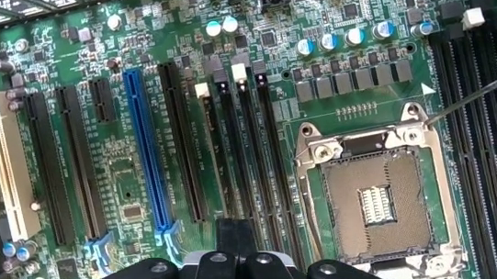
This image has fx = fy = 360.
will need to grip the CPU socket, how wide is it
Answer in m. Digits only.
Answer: 0.048
